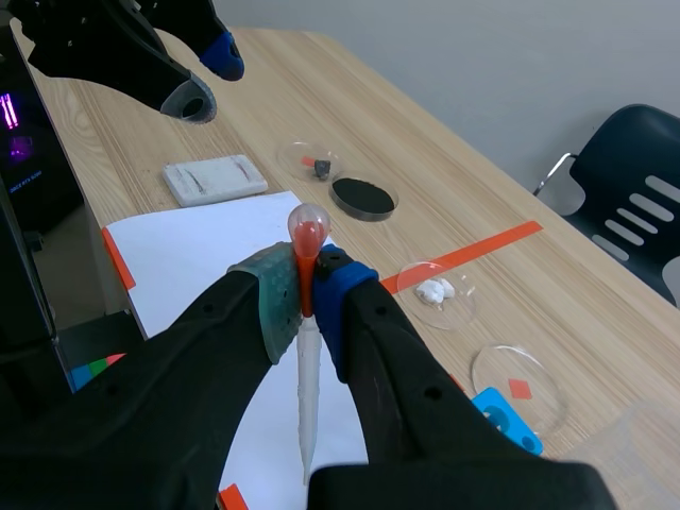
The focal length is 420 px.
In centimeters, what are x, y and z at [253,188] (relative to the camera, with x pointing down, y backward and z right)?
(-7.3, -47.6, -10.7)

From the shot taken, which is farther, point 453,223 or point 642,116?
point 642,116

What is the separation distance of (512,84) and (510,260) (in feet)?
2.619

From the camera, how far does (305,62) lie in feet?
2.608

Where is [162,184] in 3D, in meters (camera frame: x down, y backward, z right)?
(-0.075, -0.453, -0.202)

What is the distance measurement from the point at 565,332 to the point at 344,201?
11.72 inches

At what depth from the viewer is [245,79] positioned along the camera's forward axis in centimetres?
68.2

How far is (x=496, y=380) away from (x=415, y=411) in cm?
36.7

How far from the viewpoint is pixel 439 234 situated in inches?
20.86

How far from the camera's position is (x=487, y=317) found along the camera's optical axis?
450 millimetres

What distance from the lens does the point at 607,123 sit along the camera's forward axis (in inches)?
40.52

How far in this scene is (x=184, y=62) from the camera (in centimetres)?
66.5

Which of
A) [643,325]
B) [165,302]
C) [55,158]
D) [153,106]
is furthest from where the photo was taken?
[55,158]

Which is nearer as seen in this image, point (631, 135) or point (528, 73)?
point (631, 135)

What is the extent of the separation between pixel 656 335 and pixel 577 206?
0.811m

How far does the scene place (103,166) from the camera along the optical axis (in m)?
0.449

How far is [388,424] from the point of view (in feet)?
0.226

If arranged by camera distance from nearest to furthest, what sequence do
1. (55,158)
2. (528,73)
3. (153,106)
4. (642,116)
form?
(153,106)
(642,116)
(528,73)
(55,158)

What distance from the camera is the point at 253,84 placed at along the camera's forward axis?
0.674 meters

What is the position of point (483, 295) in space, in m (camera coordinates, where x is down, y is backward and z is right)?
(0.049, -0.472, 0.156)

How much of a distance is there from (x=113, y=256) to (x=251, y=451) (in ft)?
0.697

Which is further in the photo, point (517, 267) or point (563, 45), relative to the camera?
point (563, 45)

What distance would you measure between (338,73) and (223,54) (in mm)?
543
